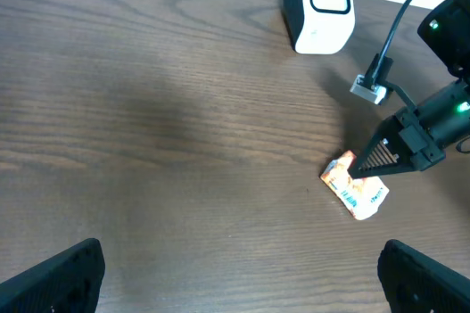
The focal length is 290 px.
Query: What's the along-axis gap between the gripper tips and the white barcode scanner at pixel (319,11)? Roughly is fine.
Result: About 38 centimetres.
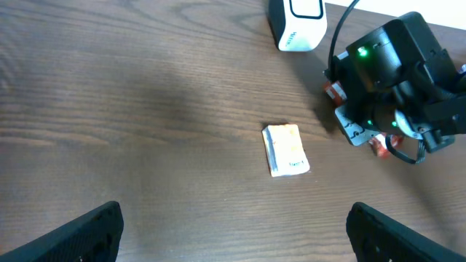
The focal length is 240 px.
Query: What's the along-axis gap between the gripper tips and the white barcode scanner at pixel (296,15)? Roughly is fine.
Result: About 38 centimetres.
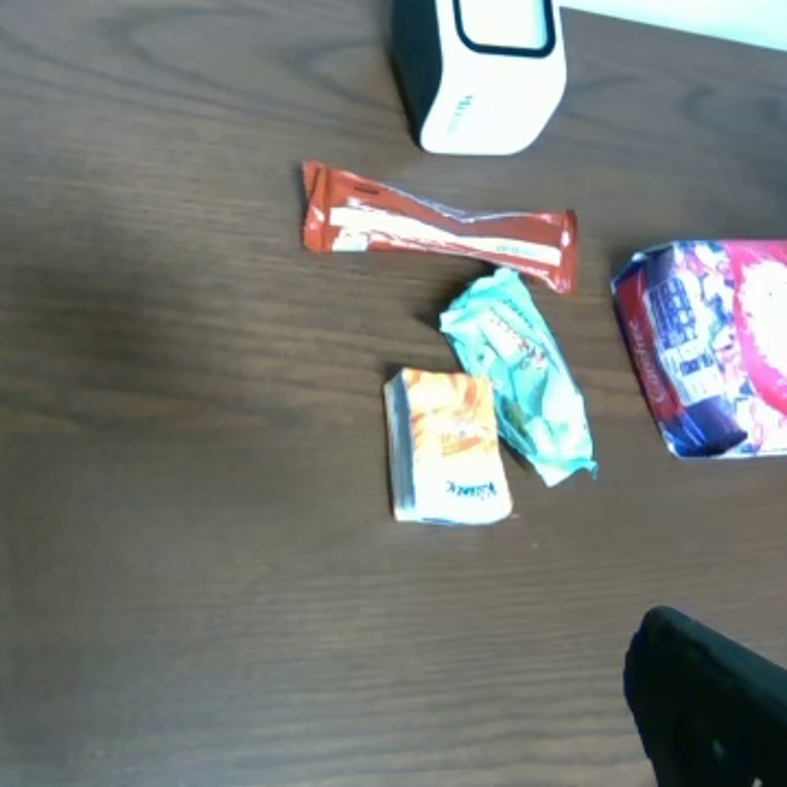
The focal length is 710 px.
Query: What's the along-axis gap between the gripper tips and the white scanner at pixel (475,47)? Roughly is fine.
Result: About 38 centimetres.
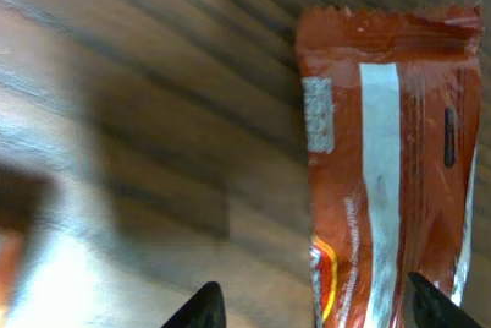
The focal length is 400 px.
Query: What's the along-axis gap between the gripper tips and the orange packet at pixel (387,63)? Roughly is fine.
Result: About 4 centimetres.
